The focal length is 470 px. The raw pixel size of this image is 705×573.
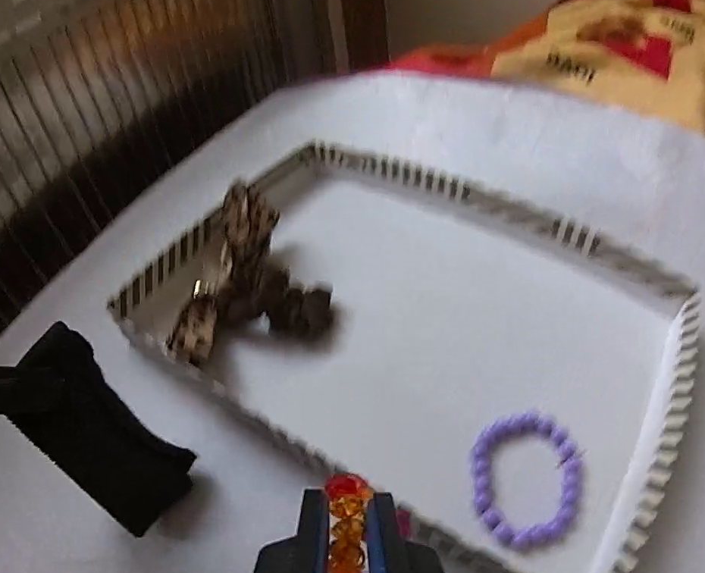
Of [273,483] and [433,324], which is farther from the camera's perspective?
[433,324]

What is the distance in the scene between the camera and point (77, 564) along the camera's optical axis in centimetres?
18.7

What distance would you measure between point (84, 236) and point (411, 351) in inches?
16.54

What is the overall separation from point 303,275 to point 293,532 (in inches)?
6.91

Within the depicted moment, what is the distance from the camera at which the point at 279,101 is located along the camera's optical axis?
1.697 feet

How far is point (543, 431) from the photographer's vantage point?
0.730 ft

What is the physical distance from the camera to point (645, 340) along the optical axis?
0.867 ft

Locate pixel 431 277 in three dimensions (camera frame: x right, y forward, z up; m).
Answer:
(0.053, 0.312, 0.007)

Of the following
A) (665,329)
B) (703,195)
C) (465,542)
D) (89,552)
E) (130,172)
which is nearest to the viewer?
(465,542)

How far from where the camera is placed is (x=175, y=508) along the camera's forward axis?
21.0 centimetres

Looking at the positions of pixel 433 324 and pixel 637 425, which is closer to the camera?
pixel 637 425

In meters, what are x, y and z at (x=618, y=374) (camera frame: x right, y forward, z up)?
(0.164, 0.248, -0.046)

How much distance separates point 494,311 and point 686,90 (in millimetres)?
350

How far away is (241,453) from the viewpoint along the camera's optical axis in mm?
231

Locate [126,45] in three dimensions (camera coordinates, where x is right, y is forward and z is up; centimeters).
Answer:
(-24.9, 44.0, 29.2)

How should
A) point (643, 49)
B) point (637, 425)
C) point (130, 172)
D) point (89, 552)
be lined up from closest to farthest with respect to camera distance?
1. point (89, 552)
2. point (637, 425)
3. point (643, 49)
4. point (130, 172)

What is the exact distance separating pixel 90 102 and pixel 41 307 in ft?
0.807

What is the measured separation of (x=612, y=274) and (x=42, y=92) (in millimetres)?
540

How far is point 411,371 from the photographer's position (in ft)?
0.854

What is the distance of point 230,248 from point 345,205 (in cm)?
11.0

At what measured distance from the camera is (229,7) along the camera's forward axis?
53.6 cm

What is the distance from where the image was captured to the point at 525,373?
0.253 metres
